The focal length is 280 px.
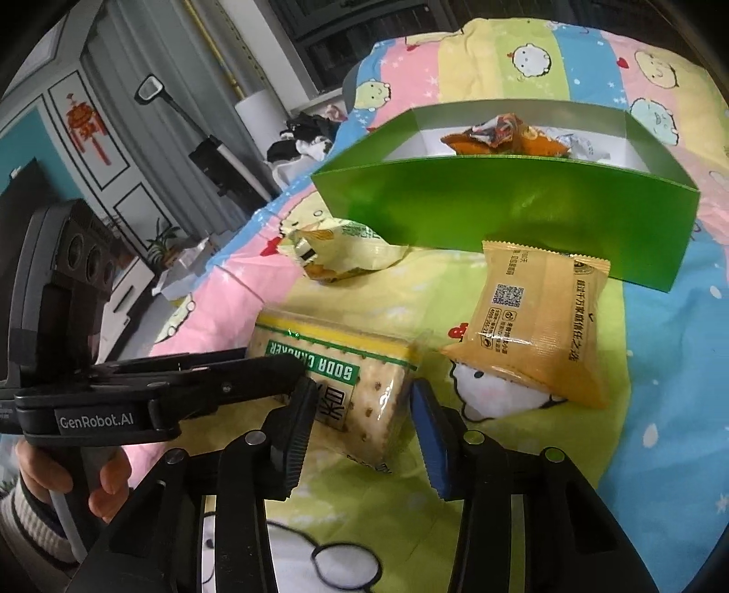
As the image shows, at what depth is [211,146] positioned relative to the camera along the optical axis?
0.940 meters

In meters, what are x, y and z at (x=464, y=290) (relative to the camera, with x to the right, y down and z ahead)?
(0.063, -0.013, 0.165)

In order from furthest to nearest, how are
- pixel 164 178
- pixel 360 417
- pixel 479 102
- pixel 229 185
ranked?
pixel 164 178 > pixel 229 185 > pixel 479 102 > pixel 360 417

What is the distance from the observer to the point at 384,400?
0.107 metres

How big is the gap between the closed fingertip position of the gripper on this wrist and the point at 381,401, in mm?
23

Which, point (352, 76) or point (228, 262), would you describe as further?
point (352, 76)

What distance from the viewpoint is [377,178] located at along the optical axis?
0.171m

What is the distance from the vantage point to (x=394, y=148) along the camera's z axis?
275 mm

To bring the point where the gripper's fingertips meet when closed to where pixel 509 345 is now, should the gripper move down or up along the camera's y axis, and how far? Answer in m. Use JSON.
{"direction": "up", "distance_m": 0.023}

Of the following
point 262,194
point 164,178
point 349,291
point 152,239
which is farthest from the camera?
point 152,239

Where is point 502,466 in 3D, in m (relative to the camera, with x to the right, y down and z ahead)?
(0.038, 0.042, 0.061)

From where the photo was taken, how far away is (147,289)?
153.5 centimetres

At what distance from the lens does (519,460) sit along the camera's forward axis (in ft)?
0.221

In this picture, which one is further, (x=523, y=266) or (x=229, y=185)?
(x=229, y=185)

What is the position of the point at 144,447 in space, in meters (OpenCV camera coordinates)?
(-0.186, 0.115, 0.165)

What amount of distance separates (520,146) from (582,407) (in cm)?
18.0

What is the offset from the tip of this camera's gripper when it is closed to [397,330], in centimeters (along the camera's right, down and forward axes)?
(2.0, -2.6, 3.6)

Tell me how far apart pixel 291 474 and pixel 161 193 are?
2363 mm

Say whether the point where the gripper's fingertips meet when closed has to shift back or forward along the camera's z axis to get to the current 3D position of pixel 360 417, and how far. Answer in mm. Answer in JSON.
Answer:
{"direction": "back", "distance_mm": 20}

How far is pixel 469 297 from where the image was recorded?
0.526ft

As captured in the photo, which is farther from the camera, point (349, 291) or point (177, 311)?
point (177, 311)

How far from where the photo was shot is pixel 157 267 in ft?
5.404

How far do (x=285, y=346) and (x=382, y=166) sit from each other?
0.403ft

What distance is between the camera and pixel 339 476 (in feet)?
0.370

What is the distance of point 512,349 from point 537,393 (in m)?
0.030

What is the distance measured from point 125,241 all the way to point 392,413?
226.0 cm

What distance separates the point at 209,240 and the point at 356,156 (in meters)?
0.760
